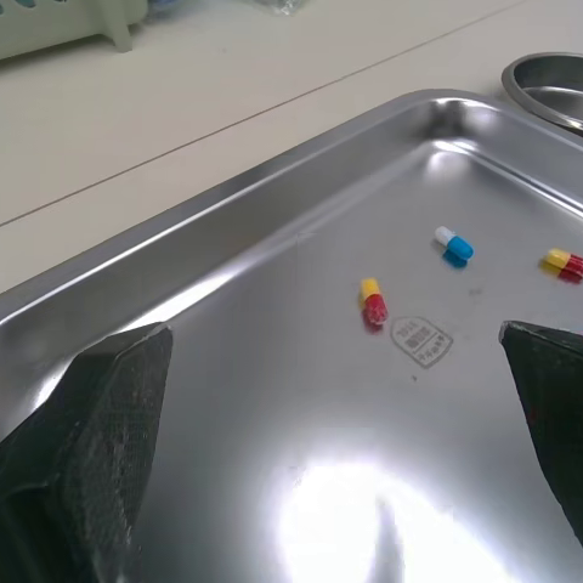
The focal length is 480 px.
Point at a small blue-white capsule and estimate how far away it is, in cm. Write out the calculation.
Pixel: (447, 237)
Endpoints: (436, 230), (470, 255)
Apparent size = sqrt((470 - 436)**2 + (255 - 230)**2) = 42 px
True size ~ 2.0 cm
Depth = focal length * true size / apparent size = 480 * 2.0 / 42 = 22.9 cm
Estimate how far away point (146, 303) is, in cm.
18.5
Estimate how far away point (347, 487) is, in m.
0.148
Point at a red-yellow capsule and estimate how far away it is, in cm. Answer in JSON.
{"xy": [374, 309], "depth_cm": 19.0}
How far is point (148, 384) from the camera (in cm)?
8.7
